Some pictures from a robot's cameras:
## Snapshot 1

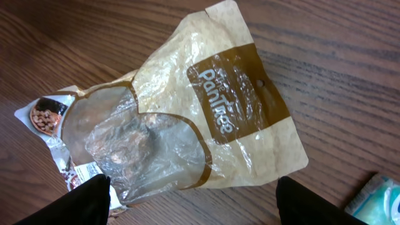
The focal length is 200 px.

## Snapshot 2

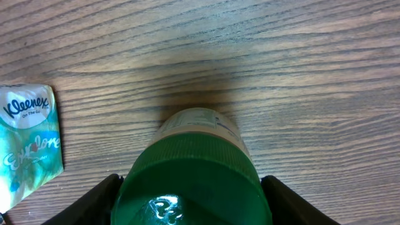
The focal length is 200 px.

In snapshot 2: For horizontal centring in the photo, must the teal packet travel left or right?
right
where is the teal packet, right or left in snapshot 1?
right
